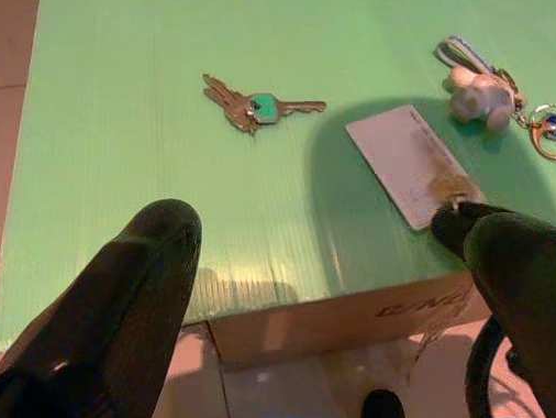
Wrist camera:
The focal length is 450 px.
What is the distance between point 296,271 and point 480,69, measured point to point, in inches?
Approx. 7.0 in.

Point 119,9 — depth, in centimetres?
Approx. 29.6 cm.

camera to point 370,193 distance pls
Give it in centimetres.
Approx. 23.8 cm.

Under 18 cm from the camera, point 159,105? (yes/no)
No.

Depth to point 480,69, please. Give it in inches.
Approx. 10.8 in.

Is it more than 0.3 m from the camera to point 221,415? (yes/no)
Yes.

